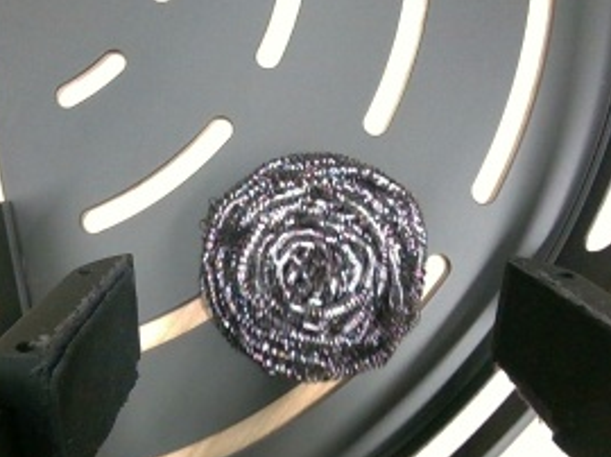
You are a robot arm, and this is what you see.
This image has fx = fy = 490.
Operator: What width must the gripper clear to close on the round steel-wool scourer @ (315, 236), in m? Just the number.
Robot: 0.054
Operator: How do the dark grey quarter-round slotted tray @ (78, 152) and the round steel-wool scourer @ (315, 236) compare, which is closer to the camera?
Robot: round steel-wool scourer
